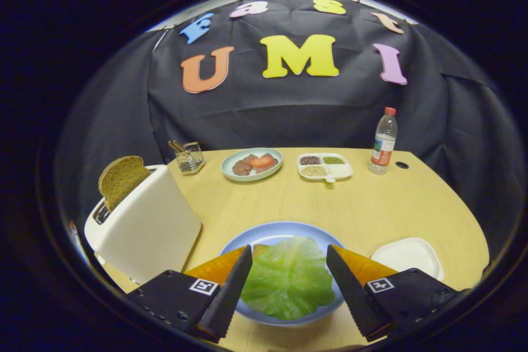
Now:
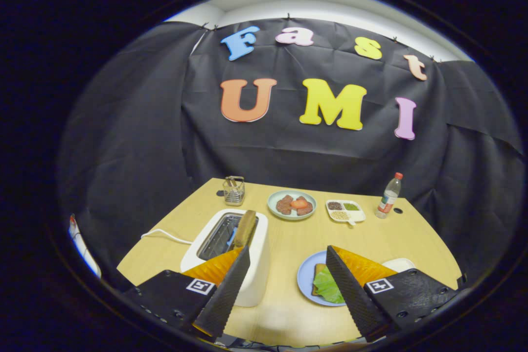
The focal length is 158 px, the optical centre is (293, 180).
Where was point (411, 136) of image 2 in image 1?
[402, 81]
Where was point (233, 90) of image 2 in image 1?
[192, 66]
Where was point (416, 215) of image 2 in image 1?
[428, 171]
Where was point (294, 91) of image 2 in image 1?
[253, 51]
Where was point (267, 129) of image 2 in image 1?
[230, 92]
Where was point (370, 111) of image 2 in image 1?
[344, 57]
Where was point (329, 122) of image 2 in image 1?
[297, 72]
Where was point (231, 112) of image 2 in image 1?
[192, 85]
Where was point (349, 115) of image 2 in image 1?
[320, 62]
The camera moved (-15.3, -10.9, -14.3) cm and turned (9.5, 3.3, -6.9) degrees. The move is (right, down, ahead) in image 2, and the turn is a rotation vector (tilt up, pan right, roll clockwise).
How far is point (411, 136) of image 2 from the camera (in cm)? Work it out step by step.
Same point in image 1: (402, 81)
Lens distortion: too large to triangulate
Depth ≈ 76.3 cm
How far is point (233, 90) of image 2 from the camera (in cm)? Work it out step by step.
Same point in image 1: (192, 66)
Lens distortion: too large to triangulate
Depth ≈ 69.7 cm
